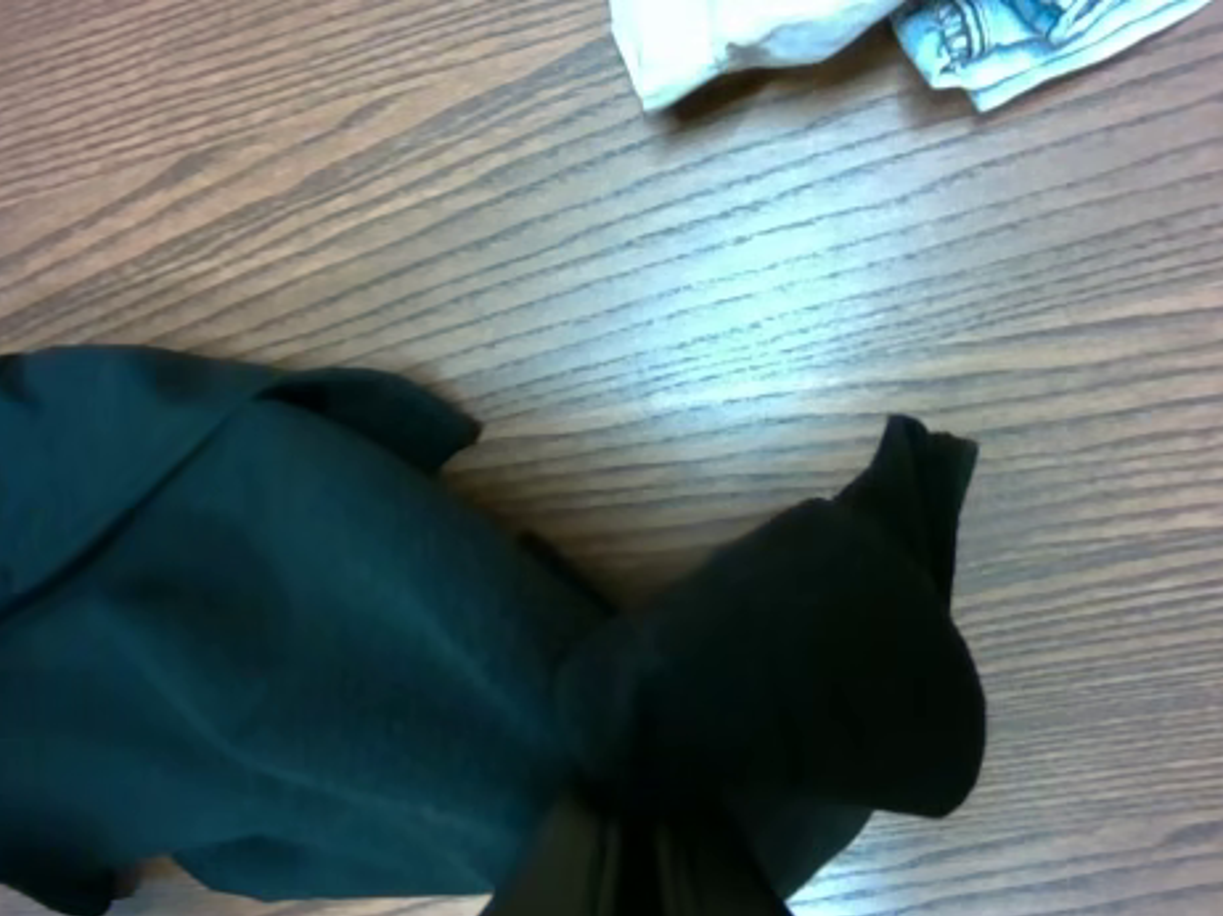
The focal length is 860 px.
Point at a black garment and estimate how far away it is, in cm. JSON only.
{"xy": [176, 636], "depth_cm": 29.7}
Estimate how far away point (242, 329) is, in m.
0.315
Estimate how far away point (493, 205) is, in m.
0.292
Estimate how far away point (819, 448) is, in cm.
28.0
